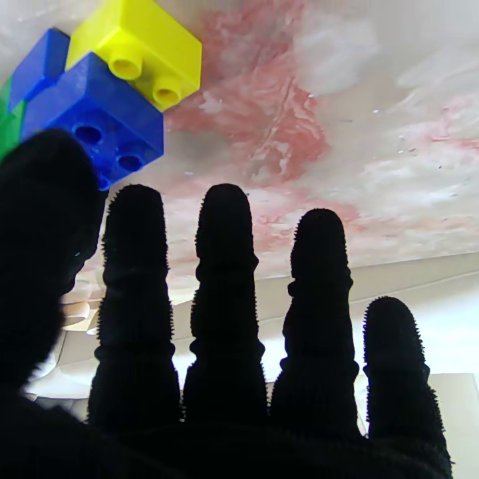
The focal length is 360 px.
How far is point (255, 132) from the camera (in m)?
0.187
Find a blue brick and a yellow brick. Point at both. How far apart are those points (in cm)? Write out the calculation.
Blue brick: at (90, 105), depth ≈ 10.5 cm
Yellow brick: at (149, 50), depth ≈ 11.0 cm
Gap in the image plane ≈ 2.5 cm
Depth gap = 11.0 − 10.5 = 0.5 cm
Distance = √(gap in the image plane² + depth gap²) = √(2.5² + 0.5²) = 2.5 cm
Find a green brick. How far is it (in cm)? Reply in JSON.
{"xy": [7, 128], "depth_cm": 13.1}
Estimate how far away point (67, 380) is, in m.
0.706
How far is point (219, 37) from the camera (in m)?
0.130
